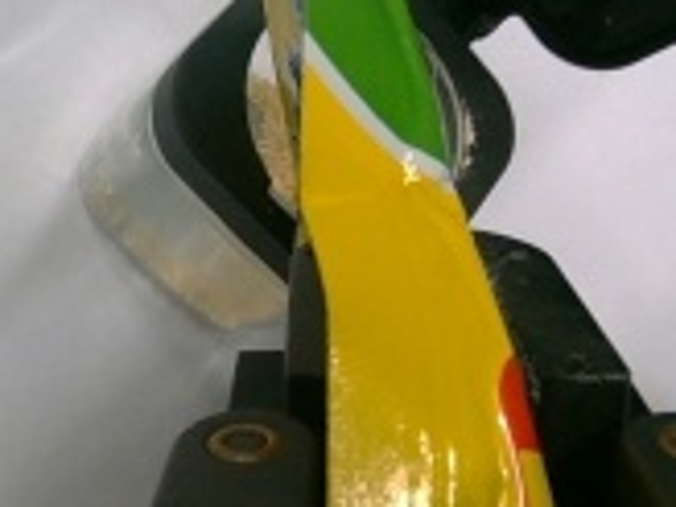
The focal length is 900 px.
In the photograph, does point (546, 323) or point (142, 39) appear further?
point (142, 39)

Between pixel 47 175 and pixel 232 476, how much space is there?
193mm

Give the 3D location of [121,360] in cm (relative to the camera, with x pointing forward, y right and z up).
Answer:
(24.9, -6.1, -3.0)

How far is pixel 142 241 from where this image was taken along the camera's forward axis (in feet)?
0.781

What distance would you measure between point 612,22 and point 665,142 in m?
0.178

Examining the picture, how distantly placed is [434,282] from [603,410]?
20 millimetres

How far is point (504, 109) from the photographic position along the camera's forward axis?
0.224 meters

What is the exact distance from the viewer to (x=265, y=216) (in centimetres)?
18.8

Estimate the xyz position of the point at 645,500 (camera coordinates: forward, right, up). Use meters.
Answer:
(0.071, 0.025, -0.020)

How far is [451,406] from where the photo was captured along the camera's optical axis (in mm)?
76

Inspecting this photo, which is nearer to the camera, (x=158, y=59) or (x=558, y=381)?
(x=558, y=381)

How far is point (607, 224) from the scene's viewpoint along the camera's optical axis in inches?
13.77

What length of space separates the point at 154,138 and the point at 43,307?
0.074 metres

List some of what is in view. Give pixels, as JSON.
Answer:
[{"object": "yellow film", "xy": [422, 496]}]

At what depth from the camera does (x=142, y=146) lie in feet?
0.668

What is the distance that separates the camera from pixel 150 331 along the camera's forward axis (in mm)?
255

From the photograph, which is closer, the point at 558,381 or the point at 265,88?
the point at 558,381

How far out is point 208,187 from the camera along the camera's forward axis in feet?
0.621
